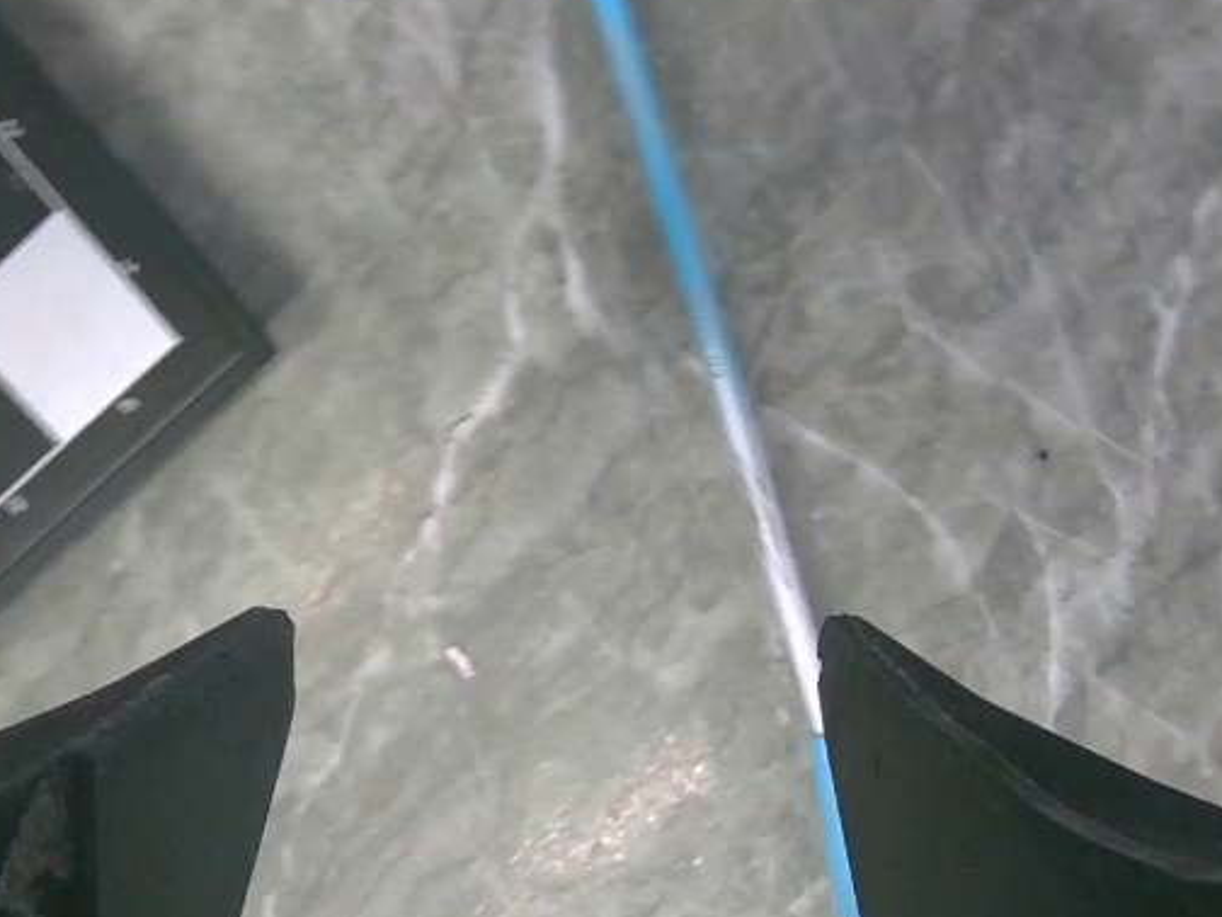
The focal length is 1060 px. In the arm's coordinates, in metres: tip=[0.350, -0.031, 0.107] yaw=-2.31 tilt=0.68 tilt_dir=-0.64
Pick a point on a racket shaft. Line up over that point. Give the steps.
Racket shaft: pixel (699, 289)
Where the gripper would land: (601, 500)
Error right in the image: about 0.022 m
Error up in the image: about 0.049 m
Image right, in the arm's axes = (cos(yaw), sin(yaw)) = (cos(-2.31), sin(-2.31)) = (-0.674, -0.739)
Image up, in the arm's axes = (-sin(yaw), cos(yaw)) = (0.739, -0.674)
Move = error right * image right + error up * image up = 0.022 * (-0.674, -0.739) + 0.049 * (0.739, -0.674) = (0.021, -0.049) m
New position = tip + move = (0.350, -0.031) + (0.021, -0.049) = (0.371, -0.080) m
Length of the move = sqrt(0.021^2 + (-0.049)^2) = 0.053 m
Lined up before the move (within 0.02 m)? 0.053 >= 0.02, so no
